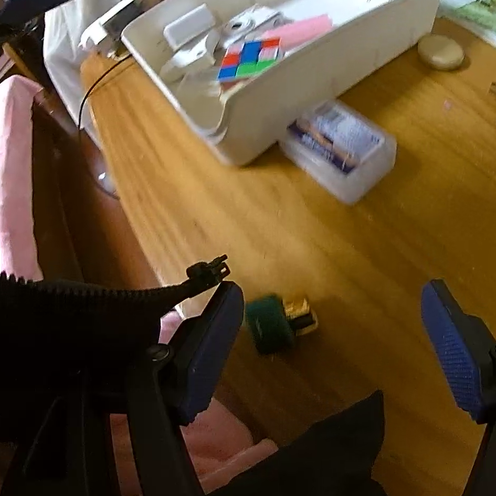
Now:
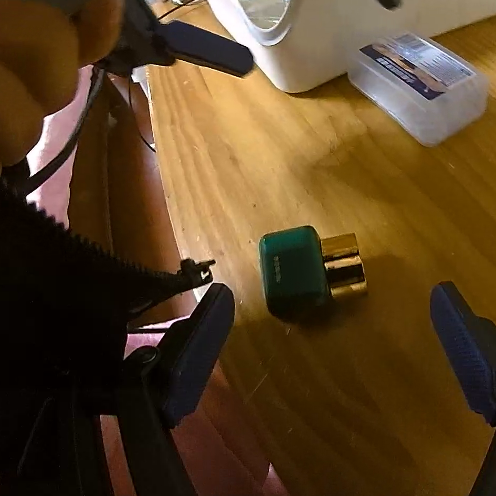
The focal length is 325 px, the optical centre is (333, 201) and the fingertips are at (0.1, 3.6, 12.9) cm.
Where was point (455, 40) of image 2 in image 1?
[369, 87]
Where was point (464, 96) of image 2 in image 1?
[375, 162]
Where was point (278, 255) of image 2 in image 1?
[257, 317]
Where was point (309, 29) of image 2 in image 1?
[243, 121]
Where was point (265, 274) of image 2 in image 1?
[250, 327]
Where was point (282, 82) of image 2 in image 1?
[226, 161]
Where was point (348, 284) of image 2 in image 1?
[306, 326]
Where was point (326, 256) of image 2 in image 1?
[287, 312]
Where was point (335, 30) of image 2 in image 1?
[264, 114]
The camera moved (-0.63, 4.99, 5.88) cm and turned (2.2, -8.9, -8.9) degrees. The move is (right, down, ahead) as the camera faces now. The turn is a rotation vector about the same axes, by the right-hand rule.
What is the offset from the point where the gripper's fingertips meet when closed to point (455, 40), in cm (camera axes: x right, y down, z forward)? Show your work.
In image 1: (369, 87)
Lens distortion: too large to triangulate
Estimated depth ≈ 24.4 cm
Right of the camera ≈ 10.7 cm
Down from the camera ≈ -14.1 cm
Offset = (right, down, depth) - fingertips = (10.7, -14.1, 24.4) - (0.1, 3.6, 12.9) = (10.6, -17.7, 11.5) cm
Between the fingers? no
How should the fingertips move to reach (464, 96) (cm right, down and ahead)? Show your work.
In image 1: (375, 162)
Lens distortion: too large to triangulate
Estimated depth ≈ 17.3 cm
Right of the camera ≈ 7.7 cm
Down from the camera ≈ -6.2 cm
Offset = (right, down, depth) - fingertips = (7.7, -6.2, 17.3) - (0.1, 3.6, 12.9) = (7.6, -9.8, 4.4) cm
Between the fingers? no
